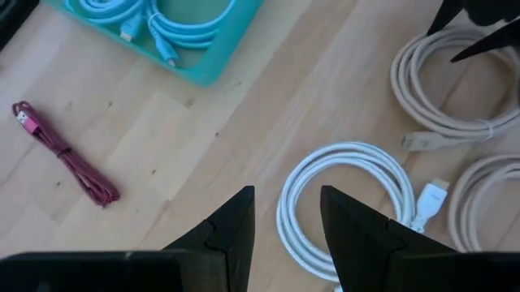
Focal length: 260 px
fingertips to the plug located at (434, 194) under 430 millimetres? True or false? Answer: True
Along the gripper's forward direction, how far do the fingertips have left to the translucent green tray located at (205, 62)? Use millimetres. Answer: Around 193 millimetres
aligned with the translucent green tray within 47 millimetres? True or false? Answer: False
